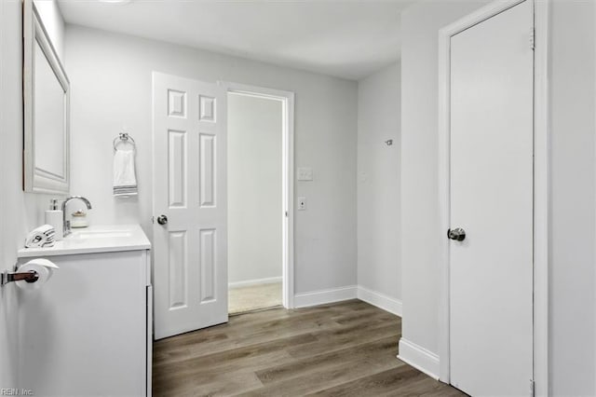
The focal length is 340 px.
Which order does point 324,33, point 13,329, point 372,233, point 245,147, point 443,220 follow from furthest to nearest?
point 245,147, point 372,233, point 324,33, point 443,220, point 13,329

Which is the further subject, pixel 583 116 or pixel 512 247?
pixel 512 247

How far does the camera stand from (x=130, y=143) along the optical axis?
2627 millimetres

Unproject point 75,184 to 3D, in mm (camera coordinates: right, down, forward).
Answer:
(-1608, -105, 2459)

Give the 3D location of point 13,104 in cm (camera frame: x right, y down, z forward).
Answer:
(-105, -35, 125)

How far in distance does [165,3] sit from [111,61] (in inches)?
28.4

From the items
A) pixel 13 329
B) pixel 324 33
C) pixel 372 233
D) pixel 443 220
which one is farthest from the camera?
pixel 372 233

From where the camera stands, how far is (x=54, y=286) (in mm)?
1376

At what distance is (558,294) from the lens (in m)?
1.46

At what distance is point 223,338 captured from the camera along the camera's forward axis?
8.54 feet

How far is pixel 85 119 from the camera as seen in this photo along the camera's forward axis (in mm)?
2502

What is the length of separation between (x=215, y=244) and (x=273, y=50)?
1.73 m

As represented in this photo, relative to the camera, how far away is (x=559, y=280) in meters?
1.45

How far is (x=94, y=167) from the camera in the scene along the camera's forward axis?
99.1 inches

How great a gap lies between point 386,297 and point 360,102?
203cm

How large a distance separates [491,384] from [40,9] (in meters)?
2.98

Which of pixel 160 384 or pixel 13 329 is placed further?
pixel 160 384

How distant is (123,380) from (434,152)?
201 cm

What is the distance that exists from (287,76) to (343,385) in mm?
2652

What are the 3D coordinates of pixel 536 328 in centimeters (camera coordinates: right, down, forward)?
(107, 58, 153)

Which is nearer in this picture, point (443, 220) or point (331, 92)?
point (443, 220)

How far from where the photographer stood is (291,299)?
10.8ft

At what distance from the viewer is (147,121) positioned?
269 cm
